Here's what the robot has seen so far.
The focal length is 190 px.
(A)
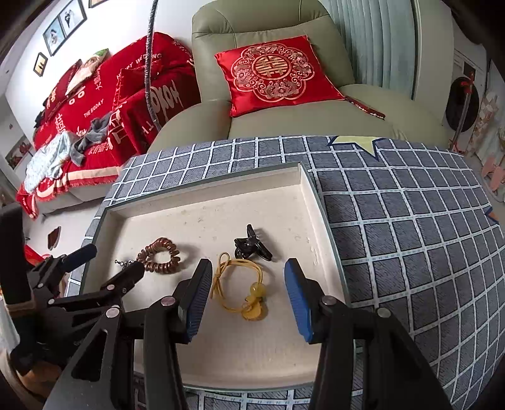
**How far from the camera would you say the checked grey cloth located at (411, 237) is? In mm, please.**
159 mm.

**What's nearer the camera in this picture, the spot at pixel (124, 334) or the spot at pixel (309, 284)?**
The spot at pixel (124, 334).

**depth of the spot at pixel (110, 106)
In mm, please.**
1031 mm.

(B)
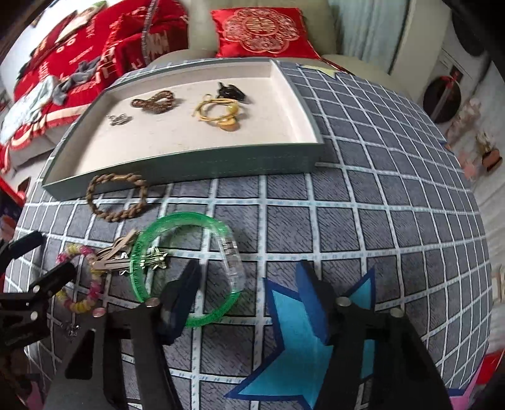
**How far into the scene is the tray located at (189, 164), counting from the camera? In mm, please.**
137 mm.

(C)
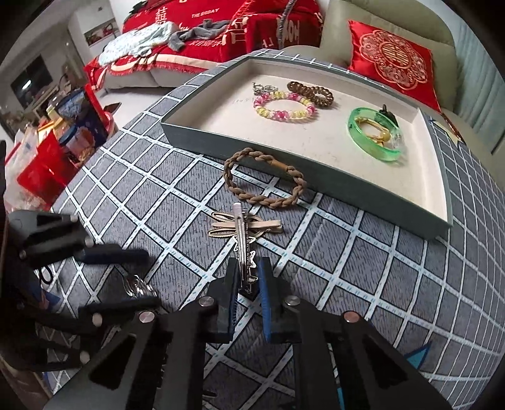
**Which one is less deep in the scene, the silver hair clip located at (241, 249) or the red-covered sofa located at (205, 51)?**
The silver hair clip.

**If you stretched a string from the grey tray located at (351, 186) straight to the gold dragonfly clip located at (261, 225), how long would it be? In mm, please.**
73 mm.

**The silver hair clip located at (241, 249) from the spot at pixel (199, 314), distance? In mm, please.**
68 mm.

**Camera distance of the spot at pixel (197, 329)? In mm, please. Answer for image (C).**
62 mm.

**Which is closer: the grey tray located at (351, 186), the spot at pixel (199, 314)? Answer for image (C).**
The spot at pixel (199, 314).

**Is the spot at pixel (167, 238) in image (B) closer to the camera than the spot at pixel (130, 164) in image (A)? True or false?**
True.

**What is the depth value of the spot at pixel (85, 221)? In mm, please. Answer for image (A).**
1189 mm.

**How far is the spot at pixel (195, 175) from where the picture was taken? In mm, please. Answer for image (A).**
288 mm.

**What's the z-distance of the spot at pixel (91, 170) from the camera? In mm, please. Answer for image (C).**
205 mm.

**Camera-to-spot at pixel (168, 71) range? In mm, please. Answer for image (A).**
870 mm.

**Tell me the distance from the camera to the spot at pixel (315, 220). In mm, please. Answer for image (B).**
141 mm.

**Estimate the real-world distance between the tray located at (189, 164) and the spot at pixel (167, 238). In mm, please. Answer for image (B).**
57 mm.

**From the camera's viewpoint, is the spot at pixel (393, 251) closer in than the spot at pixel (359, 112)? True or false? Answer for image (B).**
True.

